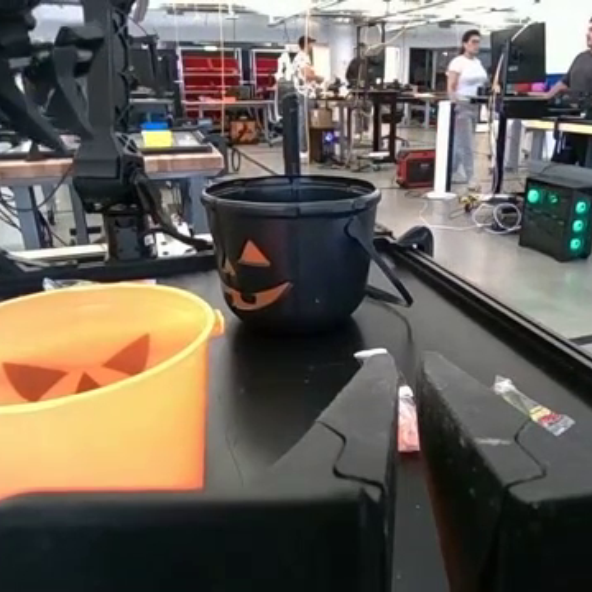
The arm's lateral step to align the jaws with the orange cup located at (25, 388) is 20.8 centimeters left.
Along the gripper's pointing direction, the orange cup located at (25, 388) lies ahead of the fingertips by 18.3 centimeters.
